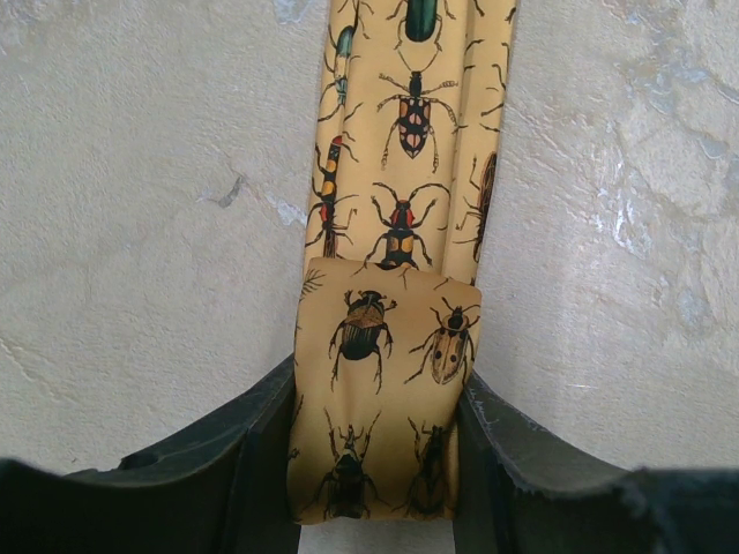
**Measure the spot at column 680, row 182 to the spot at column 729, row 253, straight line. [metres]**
0.027 metres.

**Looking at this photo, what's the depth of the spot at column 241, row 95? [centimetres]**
16.7 centimetres.

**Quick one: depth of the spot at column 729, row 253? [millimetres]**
150 millimetres.

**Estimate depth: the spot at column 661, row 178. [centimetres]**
15.4 centimetres.

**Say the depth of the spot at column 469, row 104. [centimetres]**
15.7 centimetres.

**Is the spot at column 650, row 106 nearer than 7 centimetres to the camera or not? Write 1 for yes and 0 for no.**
0

